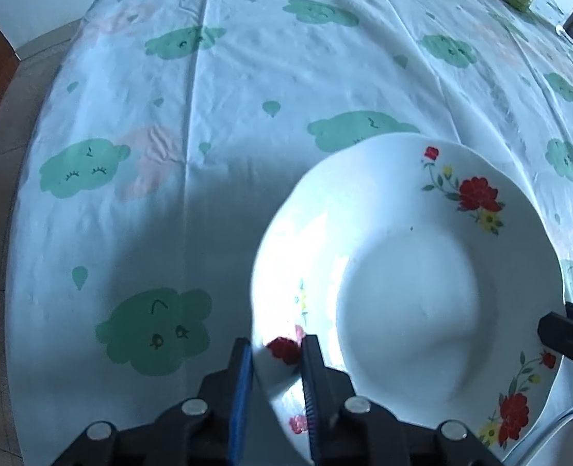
Measured from the camera, the closer of the cloud-print tablecloth located at column 233, row 94 and the point at column 372, row 171 is the point at column 372, row 171.
From the viewpoint of this photo, the point at column 503, row 119 is 20.5 centimetres away.
From the cloud-print tablecloth located at column 233, row 94 to the point at column 83, row 302 it is 15.9 centimetres.
In this photo, of the point at column 83, row 302 and the point at column 407, row 84, the more distant one is the point at column 407, row 84.
Of the point at column 176, row 93 and the point at column 271, row 455, the camera is farther from the point at column 176, row 93.
Measured point to point, the point at column 176, row 93 and the point at column 372, row 171 are 14.2 centimetres apart.
